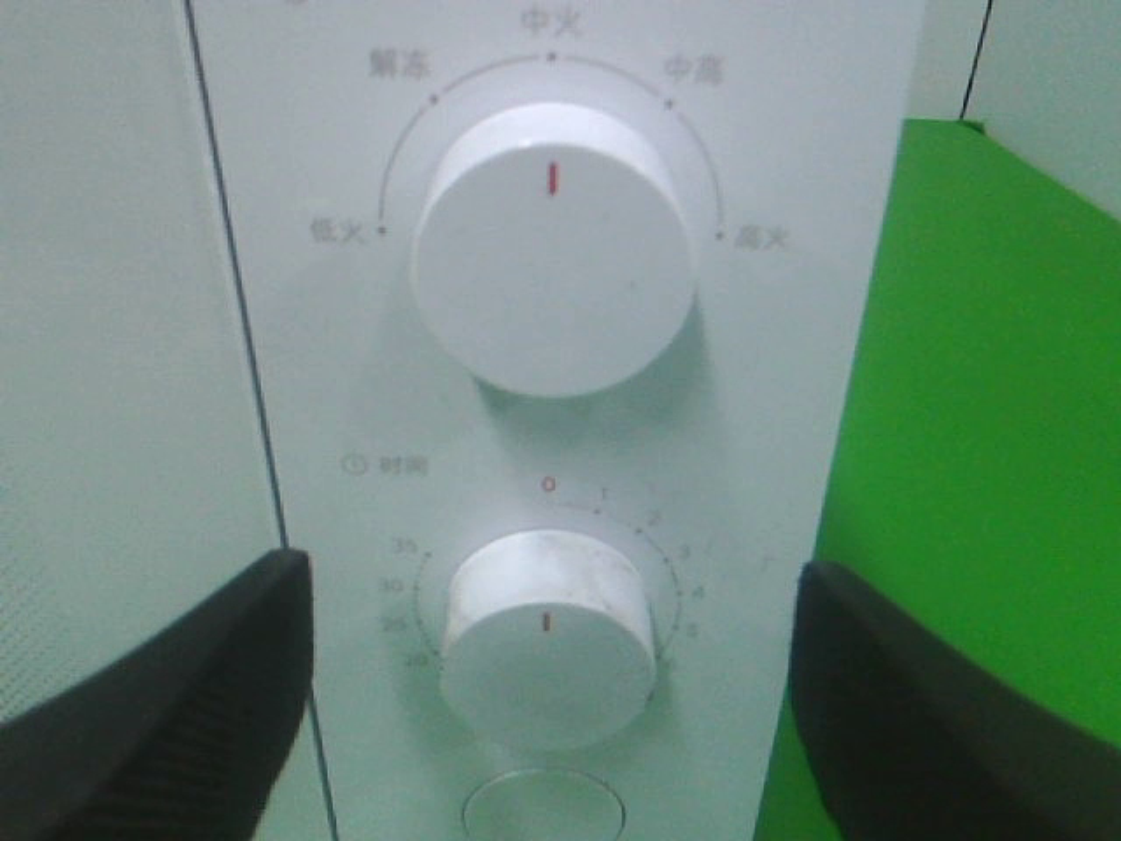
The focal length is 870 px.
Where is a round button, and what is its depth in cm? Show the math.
Location: (543, 810)
Endpoints: (466, 804), (620, 804)
Apparent span = 620 - 466 = 154 px
True span ≈ 3.3 cm
Distance = focal length × true span / apparent span = 870 × 3.3 / 154 = 18.6 cm
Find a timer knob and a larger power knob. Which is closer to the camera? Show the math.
Timer knob: at (547, 640), depth ≈ 14.2 cm
Larger power knob: at (550, 244), depth ≈ 10.8 cm
Depths: 10.8 < 14.2
Closer: larger power knob
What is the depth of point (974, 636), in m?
0.292
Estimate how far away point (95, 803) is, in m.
0.062
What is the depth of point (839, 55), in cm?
11.4
